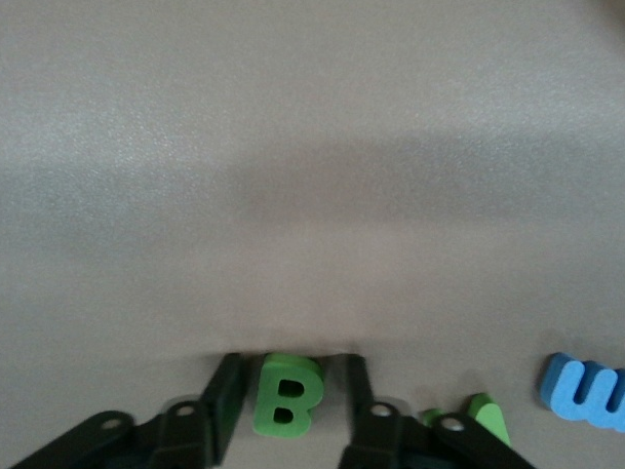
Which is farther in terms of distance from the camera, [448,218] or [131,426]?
[448,218]

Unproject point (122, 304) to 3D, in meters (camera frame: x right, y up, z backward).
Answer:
(-0.072, -0.027, -0.152)

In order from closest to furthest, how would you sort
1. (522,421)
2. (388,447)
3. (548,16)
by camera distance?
(388,447)
(548,16)
(522,421)

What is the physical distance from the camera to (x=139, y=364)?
0.156m

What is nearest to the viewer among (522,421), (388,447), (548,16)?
(388,447)

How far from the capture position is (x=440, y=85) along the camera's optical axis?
139 millimetres

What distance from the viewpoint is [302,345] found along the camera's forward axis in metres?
0.155

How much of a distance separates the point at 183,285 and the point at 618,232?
0.543ft

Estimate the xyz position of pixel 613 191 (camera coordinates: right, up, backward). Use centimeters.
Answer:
(11.1, 1.6, -14.5)

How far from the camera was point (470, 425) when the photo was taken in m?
0.105

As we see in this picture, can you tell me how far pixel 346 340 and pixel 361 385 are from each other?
0.023 metres

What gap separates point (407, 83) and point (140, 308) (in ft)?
0.422

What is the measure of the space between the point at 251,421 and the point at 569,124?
165 mm

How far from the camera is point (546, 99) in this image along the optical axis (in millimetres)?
139

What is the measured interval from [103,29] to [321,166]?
0.286ft

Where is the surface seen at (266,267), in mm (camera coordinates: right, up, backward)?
(-17, -12, -149)

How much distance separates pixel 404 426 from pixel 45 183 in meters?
0.147

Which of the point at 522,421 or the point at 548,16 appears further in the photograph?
the point at 522,421

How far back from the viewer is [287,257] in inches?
5.85

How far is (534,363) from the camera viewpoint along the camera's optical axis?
156mm

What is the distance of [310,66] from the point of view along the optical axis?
0.138 meters

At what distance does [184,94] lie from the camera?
5.48 inches

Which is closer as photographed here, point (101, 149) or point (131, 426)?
point (131, 426)
